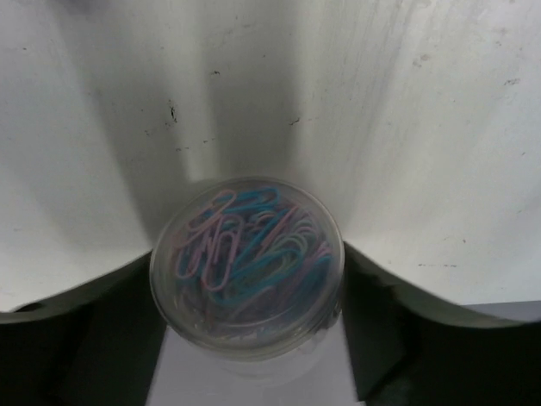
### Does the camera see pixel <304, 114> from a shorter distance than pixel <89, 366>?
[A] No
[B] Yes
[A]

### Compare the depth of pixel <301, 383> and pixel <478, 62>; which is closer to the camera?
[A] pixel <478, 62>
[B] pixel <301, 383>
[A]

### Please compute the straight-line distance between pixel <169, 195> and pixel <478, 62>.
[A] 2.4 inches
[B] 4.3 inches
[B]

### Give me the direct distance from pixel <304, 114> to pixel <269, 52>.
0.9 inches.

### Which of the two, pixel <214, 372> or pixel <269, 52>, is further from the camera?
[A] pixel <214, 372>
[B] pixel <269, 52>
[A]

### So how far is pixel <89, 366> from pixel <301, 383>?
[A] 8.5 inches
[B] 39.8 inches
[C] 23.8 inches
[D] 14.2 inches
[A]

